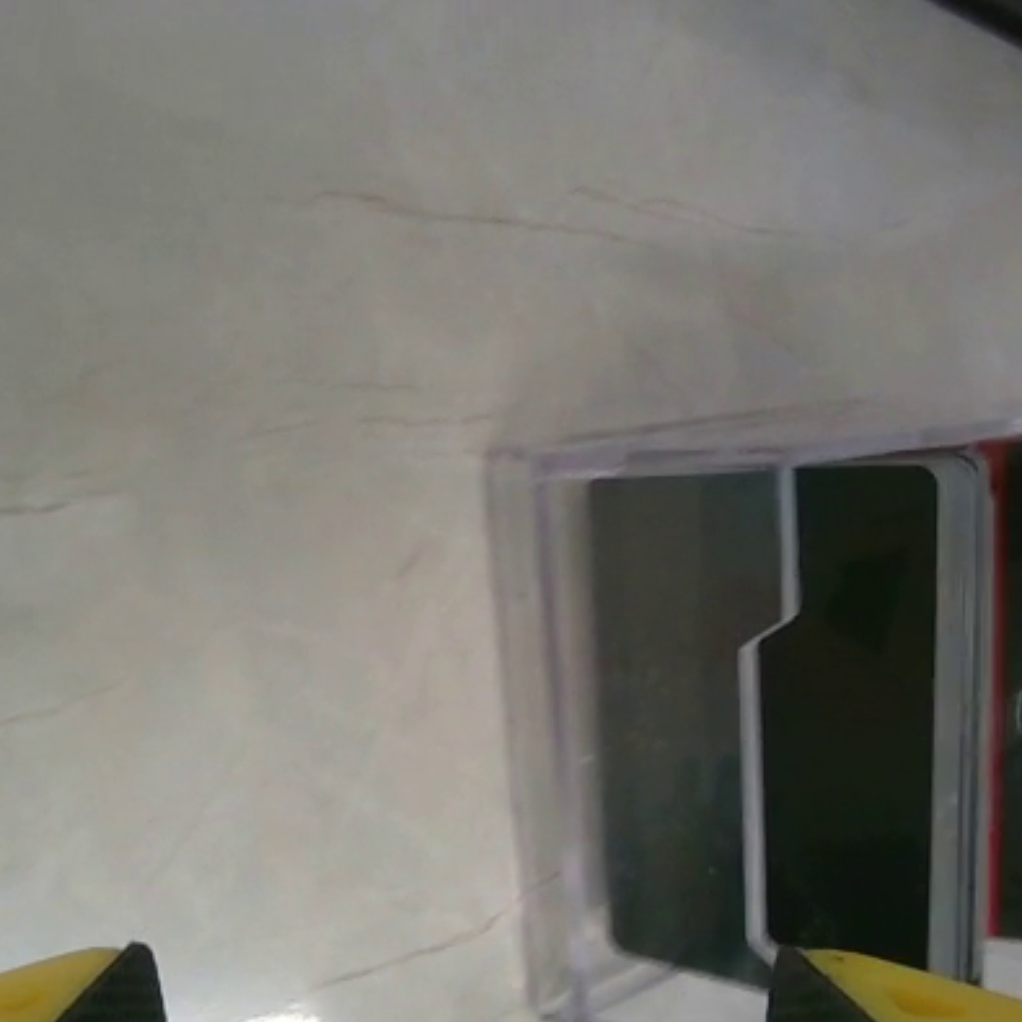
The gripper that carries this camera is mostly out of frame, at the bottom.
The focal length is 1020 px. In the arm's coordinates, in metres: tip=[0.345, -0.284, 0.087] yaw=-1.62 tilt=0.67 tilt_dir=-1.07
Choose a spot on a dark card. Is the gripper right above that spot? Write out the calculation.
Dark card: pixel (860, 723)
Going straight down, the gripper lands at: (203, 817)
Offset right in the picture ≈ 0.081 m
Offset up in the picture ≈ 0.012 m
Picture right, in the arm's axes = (cos(yaw), sin(yaw)) = (cos(-1.62), sin(-1.62)) = (-0.049, -0.999)
Picture up, in the arm's axes = (-sin(yaw), cos(yaw)) = (0.999, -0.049)
Move = offset right × picture right + offset up × picture up = 0.081 × (-0.049, -0.999) + 0.012 × (0.999, -0.049) = (0.008, -0.082) m
New position = tip + move = (0.345, -0.284) + (0.008, -0.082) = (0.353, -0.366) m
Distance to move = √(0.008² + (-0.082)²) = 0.082 m
Lined up (within 0.02 m)? 0.082 ≥ 0.02, so no
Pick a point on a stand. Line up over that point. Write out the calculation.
Stand: pixel (679, 746)
Going straight down, the gripper lands at: (203, 817)
Offset right in the picture ≈ 0.073 m
Offset up in the picture ≈ 0.005 m
Picture right, in the arm's axes = (cos(yaw), sin(yaw)) = (cos(-1.62), sin(-1.62)) = (-0.049, -0.999)
Picture up, in the arm's axes = (-sin(yaw), cos(yaw)) = (0.999, -0.049)
Move = offset right × picture right + offset up × picture up = 0.073 × (-0.049, -0.999) + 0.005 × (0.999, -0.049) = (0.001, -0.073) m
New position = tip + move = (0.345, -0.284) + (0.001, -0.073) = (0.346, -0.357) m
Distance to move = √(0.001² + (-0.073)²) = 0.073 m
Lined up before the move (within 0.02 m)? 0.073 ≥ 0.02, so no
